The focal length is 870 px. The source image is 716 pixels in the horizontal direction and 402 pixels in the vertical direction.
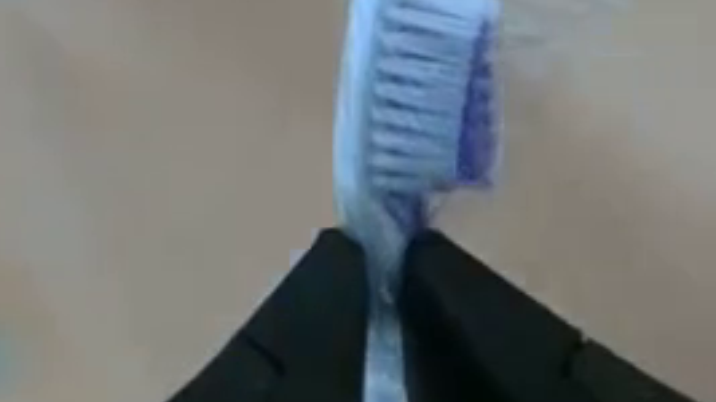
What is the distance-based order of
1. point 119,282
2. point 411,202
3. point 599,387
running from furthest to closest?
point 119,282
point 411,202
point 599,387

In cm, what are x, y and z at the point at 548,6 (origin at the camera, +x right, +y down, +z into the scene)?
(4.5, -4.6, 20.4)

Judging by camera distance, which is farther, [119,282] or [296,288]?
[119,282]

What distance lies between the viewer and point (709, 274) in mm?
178

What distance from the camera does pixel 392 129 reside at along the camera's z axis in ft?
0.339

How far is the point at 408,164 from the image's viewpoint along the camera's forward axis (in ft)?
0.339

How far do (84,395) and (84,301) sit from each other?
25 millimetres

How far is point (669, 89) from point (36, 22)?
19.7 cm

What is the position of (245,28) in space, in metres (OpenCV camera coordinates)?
(-0.032, -0.049, 0.240)

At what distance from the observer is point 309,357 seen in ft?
0.234

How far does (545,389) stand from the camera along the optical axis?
0.223ft

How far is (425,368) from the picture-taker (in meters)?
0.091

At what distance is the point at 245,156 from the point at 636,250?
101 millimetres

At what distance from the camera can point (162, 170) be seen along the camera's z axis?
24.0 cm

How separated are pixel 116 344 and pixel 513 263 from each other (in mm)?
109

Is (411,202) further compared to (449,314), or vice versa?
(411,202)

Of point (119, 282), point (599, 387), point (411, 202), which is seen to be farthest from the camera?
point (119, 282)

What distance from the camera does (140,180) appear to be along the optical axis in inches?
9.54

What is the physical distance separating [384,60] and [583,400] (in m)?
0.049

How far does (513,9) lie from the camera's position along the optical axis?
0.682ft

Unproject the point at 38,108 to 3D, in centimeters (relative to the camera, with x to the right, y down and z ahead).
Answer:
(-10.1, -2.9, 26.6)
